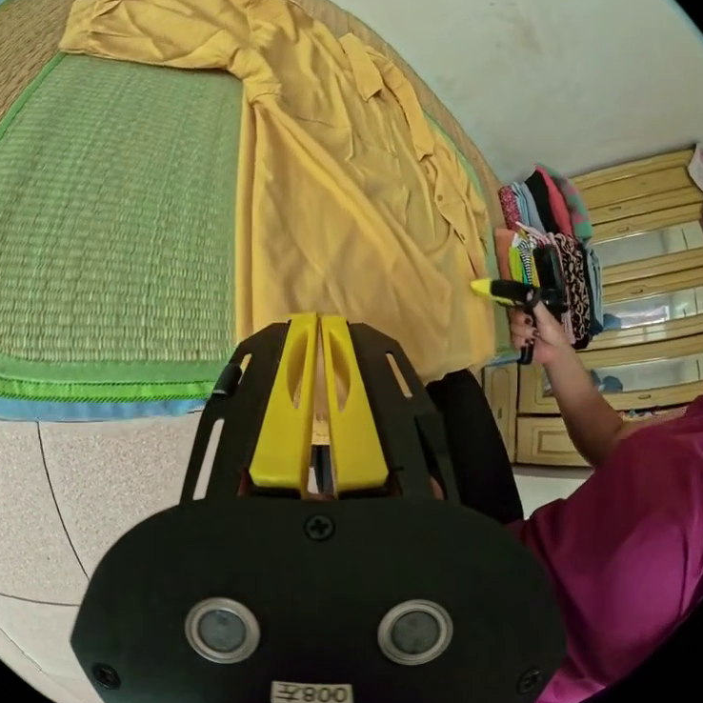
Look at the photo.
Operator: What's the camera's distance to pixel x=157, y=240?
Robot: 162 millimeters
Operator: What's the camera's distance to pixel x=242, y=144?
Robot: 210 millimeters
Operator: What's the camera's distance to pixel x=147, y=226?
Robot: 155 millimeters
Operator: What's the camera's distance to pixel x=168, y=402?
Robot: 173 millimeters
